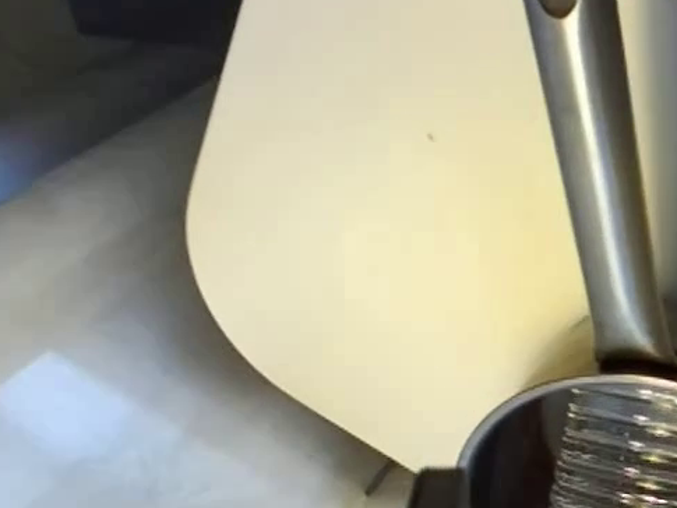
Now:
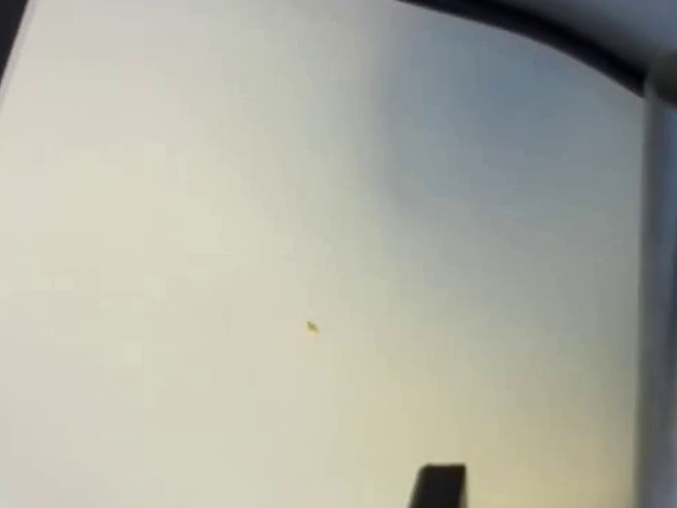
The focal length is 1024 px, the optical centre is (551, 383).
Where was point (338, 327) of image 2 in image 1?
[448, 137]
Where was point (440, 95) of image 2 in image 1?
out of view
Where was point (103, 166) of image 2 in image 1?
[307, 27]
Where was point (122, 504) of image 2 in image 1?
[319, 274]
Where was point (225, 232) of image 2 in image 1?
[377, 70]
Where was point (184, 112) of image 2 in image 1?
out of view
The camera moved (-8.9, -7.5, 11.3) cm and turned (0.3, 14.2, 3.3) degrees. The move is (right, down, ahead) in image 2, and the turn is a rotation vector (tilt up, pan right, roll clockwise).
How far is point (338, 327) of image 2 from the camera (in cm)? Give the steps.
Same point in image 1: (448, 137)
Lens distortion: small
Corrected for the turn = (448, 137) rotated by (-0.3, -14.2, -3.3) degrees = (165, 142)
Shift in y = 142 − 327 = -185 px
Pixels from centre = 142 − 383 = -241 px
Depth = (focal length × move down − pixels from centre × move ahead) ÷ shift = (1024 × (-7.5) − (-241) × 11.3) ÷ (-185) = (-7680 − (-2723.3)) ÷ (-185) = -4956.7 ÷ (-185) = 26.8 cm
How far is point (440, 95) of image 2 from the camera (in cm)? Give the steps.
Same point in image 1: out of view, so can't triangulate
Depth ≈ 23.4 cm
